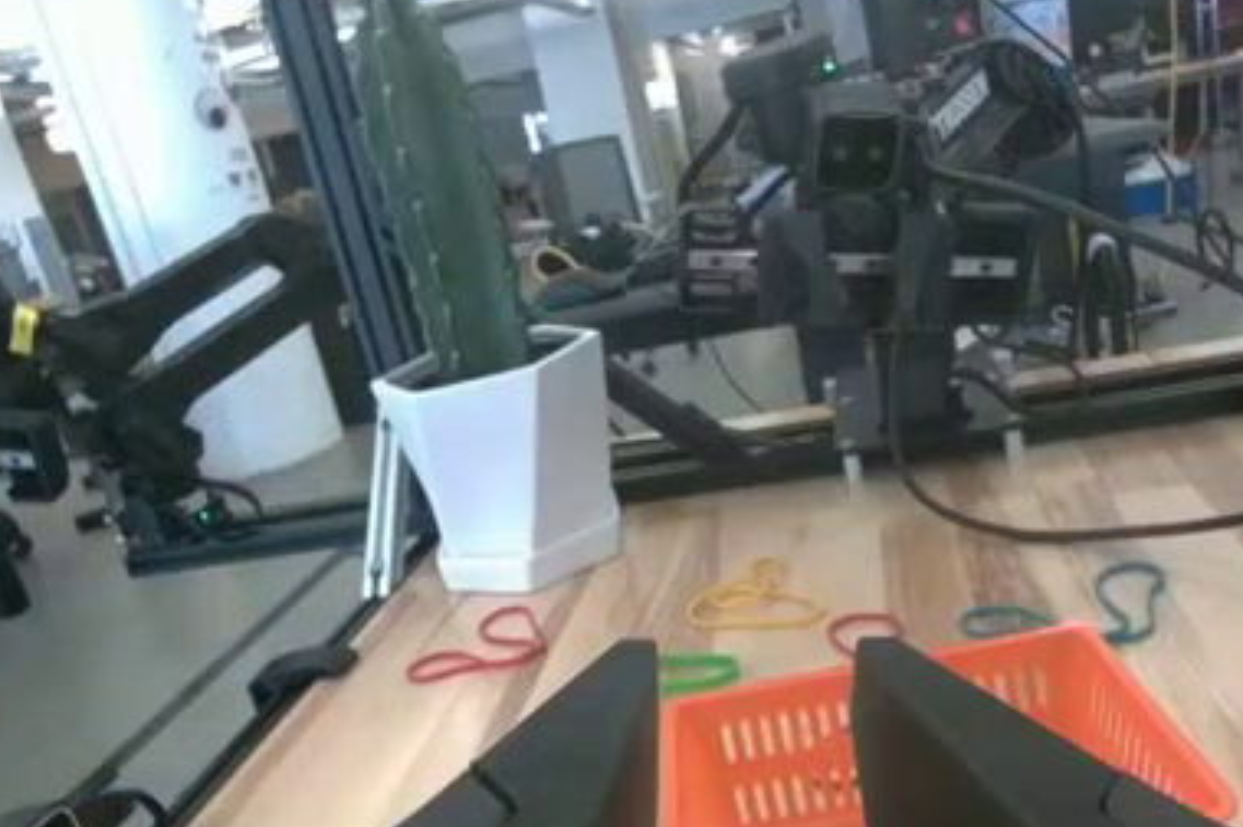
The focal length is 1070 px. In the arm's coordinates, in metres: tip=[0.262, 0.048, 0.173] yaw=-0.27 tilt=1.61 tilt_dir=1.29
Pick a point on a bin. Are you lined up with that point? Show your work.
Bin: at (1142, 730)
Spot straight below the gripper: below the picture
Error right in the picture ≈ 0.114 m
Error up in the picture ≈ 0.186 m
Picture right, in the arm's axes = (cos(yaw), sin(yaw)) = (cos(-0.27), sin(-0.27)) = (0.964, -0.267)
Picture up, in the arm's axes = (-sin(yaw), cos(yaw)) = (0.267, 0.964)
Move = error right × picture right + error up × picture up = 0.114 × (0.964, -0.267) + 0.186 × (0.267, 0.964) = (0.160, 0.149) m
Target = tip + move = (0.262, 0.048) + (0.160, 0.149) = (0.422, 0.197) m
Distance to move = √(0.160² + 0.149²) = 0.219 m
Lined up (within 0.02 m)? 0.219 ≥ 0.02, so no
